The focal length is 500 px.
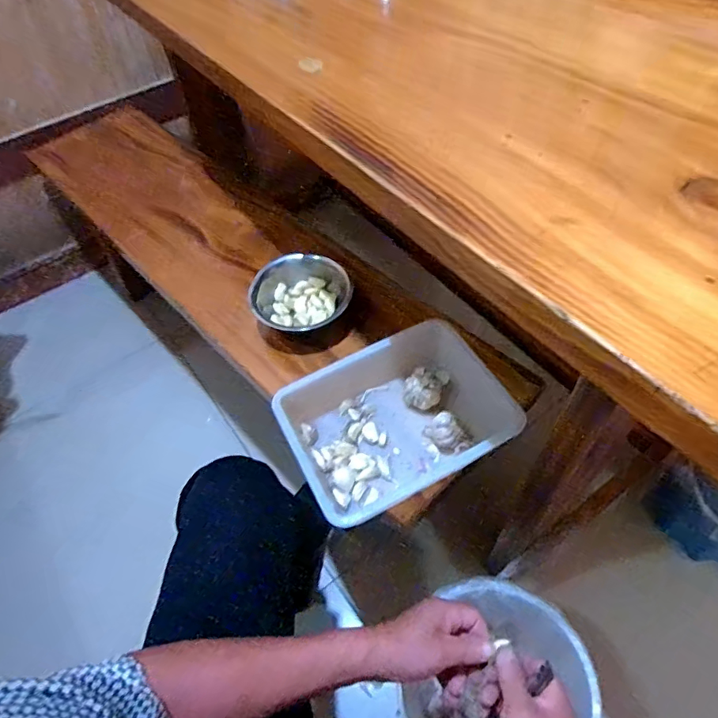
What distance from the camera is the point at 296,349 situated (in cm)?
80.1

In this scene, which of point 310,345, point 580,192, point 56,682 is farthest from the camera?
point 310,345

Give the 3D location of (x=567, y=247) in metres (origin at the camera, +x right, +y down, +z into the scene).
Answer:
(0.168, -0.090, 0.400)

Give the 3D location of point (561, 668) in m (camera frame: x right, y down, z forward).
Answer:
(0.257, 0.392, 0.629)

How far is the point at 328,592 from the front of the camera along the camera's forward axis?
3.147 feet

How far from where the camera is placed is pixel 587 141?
1.630 ft

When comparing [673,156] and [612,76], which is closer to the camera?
[673,156]

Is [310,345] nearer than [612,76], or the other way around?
[612,76]

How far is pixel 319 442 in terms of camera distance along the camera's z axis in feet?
2.252

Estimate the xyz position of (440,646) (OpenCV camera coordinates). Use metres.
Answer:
(0.077, 0.269, 0.465)

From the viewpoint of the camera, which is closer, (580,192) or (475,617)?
(580,192)

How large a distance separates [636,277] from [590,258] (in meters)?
0.036

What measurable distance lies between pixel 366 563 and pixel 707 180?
2.748 feet

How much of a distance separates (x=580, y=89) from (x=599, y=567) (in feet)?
2.708

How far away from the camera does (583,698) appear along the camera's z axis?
0.604m

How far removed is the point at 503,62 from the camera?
0.595 meters

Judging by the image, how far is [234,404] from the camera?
144.2cm

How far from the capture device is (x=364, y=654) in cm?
45.4

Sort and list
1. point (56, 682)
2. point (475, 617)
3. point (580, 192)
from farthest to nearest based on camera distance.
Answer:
point (475, 617), point (580, 192), point (56, 682)

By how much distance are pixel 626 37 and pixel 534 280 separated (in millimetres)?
464

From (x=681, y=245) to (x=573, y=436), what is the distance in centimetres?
47.0

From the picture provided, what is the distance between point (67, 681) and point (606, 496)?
79.5 centimetres

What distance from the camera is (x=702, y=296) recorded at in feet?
1.168
